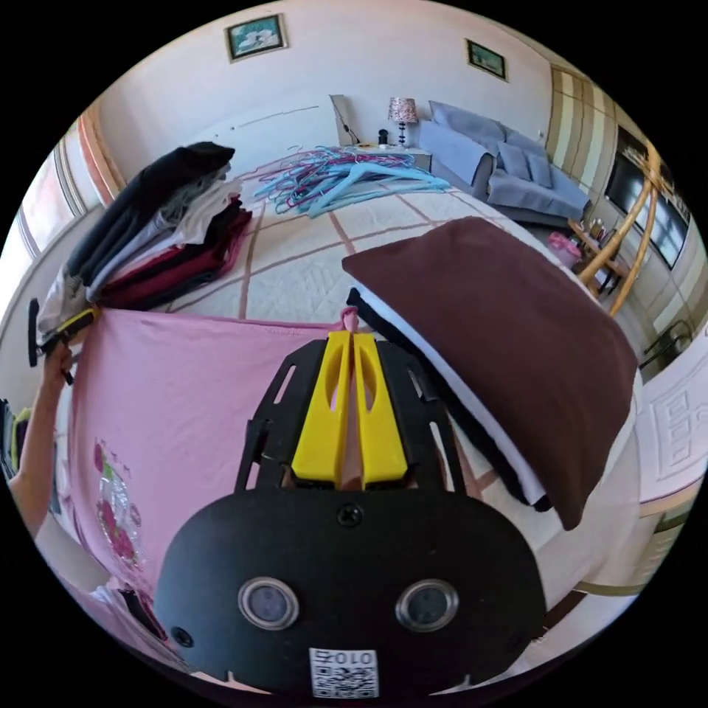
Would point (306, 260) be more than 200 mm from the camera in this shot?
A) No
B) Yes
B) Yes
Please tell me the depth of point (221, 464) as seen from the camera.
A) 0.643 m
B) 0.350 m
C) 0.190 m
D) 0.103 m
C) 0.190 m
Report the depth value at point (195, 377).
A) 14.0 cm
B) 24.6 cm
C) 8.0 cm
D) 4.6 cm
B) 24.6 cm
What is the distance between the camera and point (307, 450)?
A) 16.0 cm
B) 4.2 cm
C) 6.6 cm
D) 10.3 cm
C) 6.6 cm
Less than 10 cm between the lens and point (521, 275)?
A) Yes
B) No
B) No
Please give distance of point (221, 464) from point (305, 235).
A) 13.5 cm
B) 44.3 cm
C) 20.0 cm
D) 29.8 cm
B) 44.3 cm
